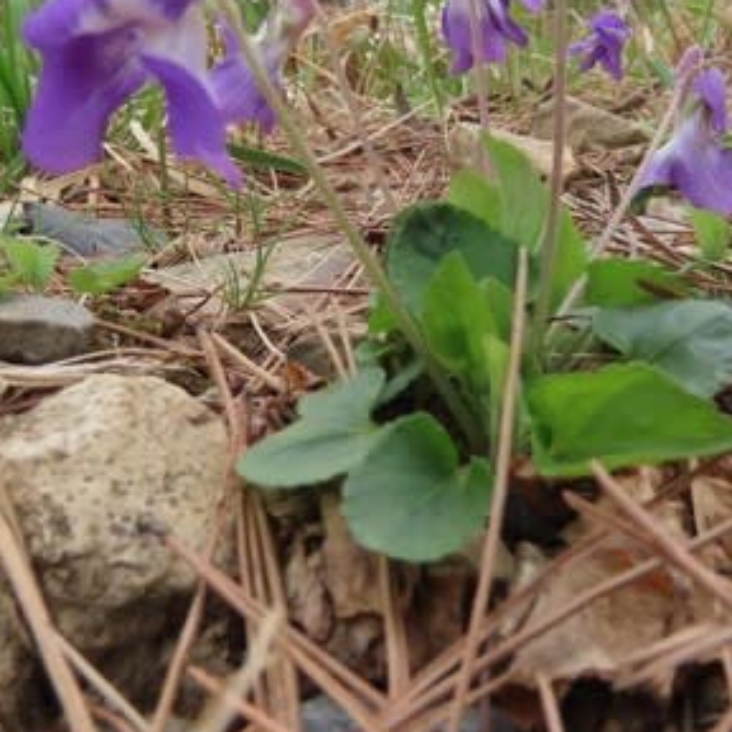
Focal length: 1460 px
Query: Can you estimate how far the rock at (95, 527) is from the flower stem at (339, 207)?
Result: 4.3 cm
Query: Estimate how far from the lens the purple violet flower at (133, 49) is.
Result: 16.4 cm
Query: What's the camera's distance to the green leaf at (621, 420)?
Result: 15.5 cm
